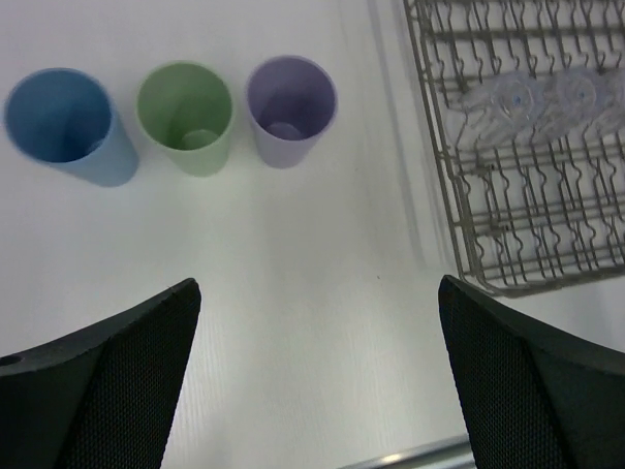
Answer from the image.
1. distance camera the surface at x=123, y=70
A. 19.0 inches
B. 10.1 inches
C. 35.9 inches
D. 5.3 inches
A
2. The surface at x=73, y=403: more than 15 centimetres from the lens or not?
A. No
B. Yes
A
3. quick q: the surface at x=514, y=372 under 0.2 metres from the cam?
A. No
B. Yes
B
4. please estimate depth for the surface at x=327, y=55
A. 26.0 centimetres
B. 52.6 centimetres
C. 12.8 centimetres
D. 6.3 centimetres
B
